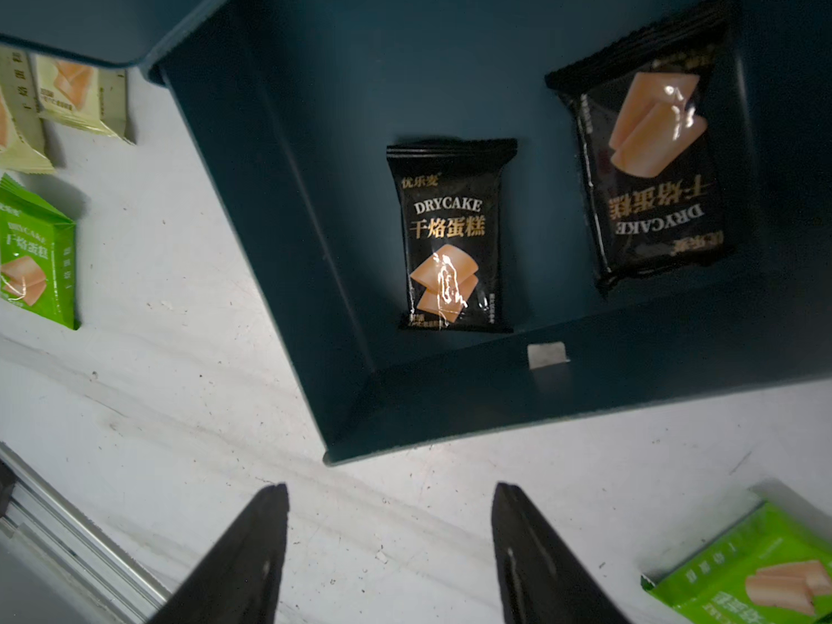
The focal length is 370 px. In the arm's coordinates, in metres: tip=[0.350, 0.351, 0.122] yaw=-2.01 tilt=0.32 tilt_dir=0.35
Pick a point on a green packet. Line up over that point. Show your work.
Green packet: pixel (38, 256)
Where the gripper would land: (441, 352)
Error right in the image ≈ -0.252 m
Error up in the image ≈ 0.036 m
Image right, in the arm's axes = (cos(yaw), sin(yaw)) = (cos(-2.01), sin(-2.01)) = (-0.425, -0.905)
Image up, in the arm's axes = (-sin(yaw), cos(yaw)) = (0.905, -0.425)
Move = error right * image right + error up * image up = -0.252 * (-0.425, -0.905) + 0.036 * (0.905, -0.425) = (0.140, 0.213) m
Goal = tip + move = (0.350, 0.351) + (0.140, 0.213) = (0.490, 0.564) m
Distance to move = sqrt(0.140^2 + 0.213^2) = 0.255 m
Lined up before the move (within 0.02 m)? 0.255 >= 0.02, so no
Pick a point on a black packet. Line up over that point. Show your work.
Black packet: pixel (446, 173)
Where the gripper would land: (441, 352)
Error right in the image ≈ 0.000 m
Error up in the image ≈ 0.081 m
Image right, in the arm's axes = (cos(yaw), sin(yaw)) = (cos(-2.01), sin(-2.01)) = (-0.425, -0.905)
Image up, in the arm's axes = (-sin(yaw), cos(yaw)) = (0.905, -0.425)
Move = error right * image right + error up * image up = 0.000 * (-0.425, -0.905) + 0.081 * (0.905, -0.425) = (0.073, -0.034) m
Goal = tip + move = (0.350, 0.351) + (0.073, -0.034) = (0.423, 0.317) m
Distance to move = sqrt(0.073^2 + (-0.034)^2) = 0.081 m
Lined up before the move (within 0.02 m)? 0.081 >= 0.02, so no
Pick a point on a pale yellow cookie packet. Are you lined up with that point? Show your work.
Pale yellow cookie packet: pixel (79, 92)
Where the gripper would land: (441, 352)
Error right in the image ≈ -0.186 m
Error up in the image ≈ 0.119 m
Image right, in the arm's axes = (cos(yaw), sin(yaw)) = (cos(-2.01), sin(-2.01)) = (-0.425, -0.905)
Image up, in the arm's axes = (-sin(yaw), cos(yaw)) = (0.905, -0.425)
Move = error right * image right + error up * image up = -0.186 * (-0.425, -0.905) + 0.119 * (0.905, -0.425) = (0.187, 0.118) m
Goal = tip + move = (0.350, 0.351) + (0.187, 0.118) = (0.537, 0.469) m
Distance to move = sqrt(0.187^2 + 0.118^2) = 0.221 m
Lined up (within 0.02 m)? 0.221 >= 0.02, so no
